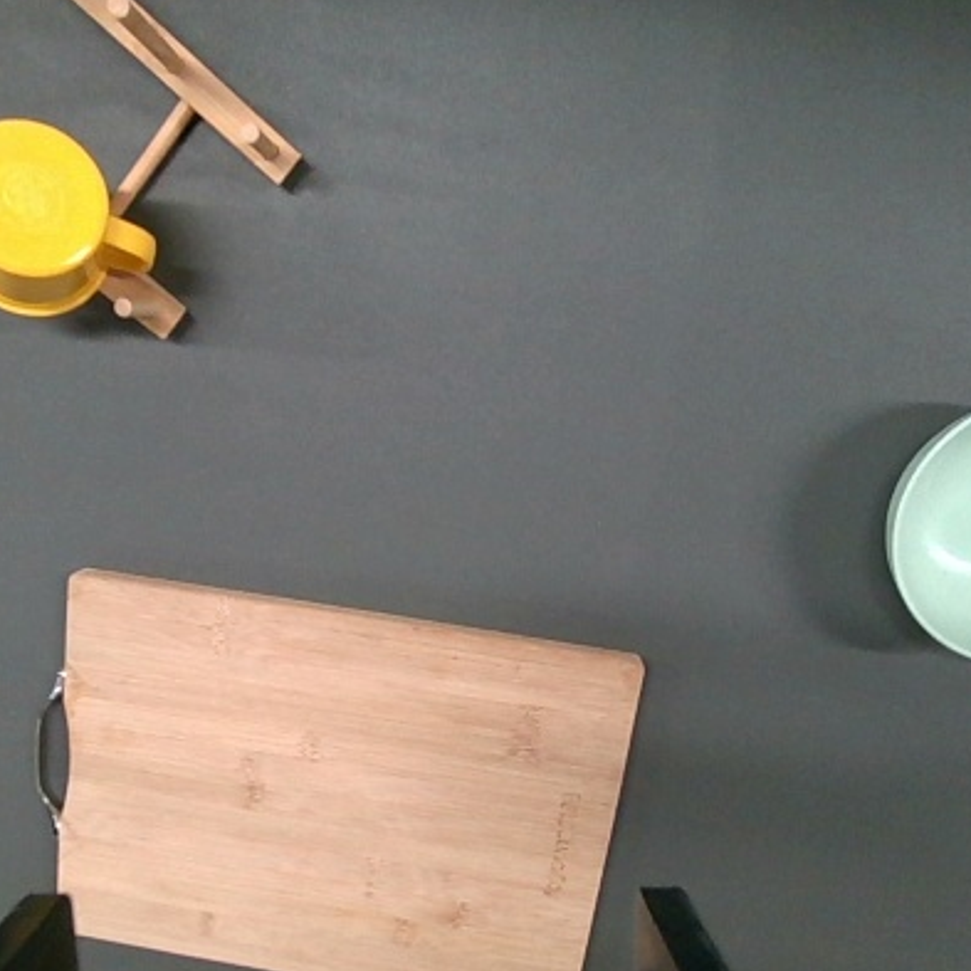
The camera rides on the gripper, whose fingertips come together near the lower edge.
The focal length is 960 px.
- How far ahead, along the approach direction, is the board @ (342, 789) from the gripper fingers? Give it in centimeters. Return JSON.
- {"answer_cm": 39.5}
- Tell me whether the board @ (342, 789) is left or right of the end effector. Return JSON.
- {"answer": "left"}
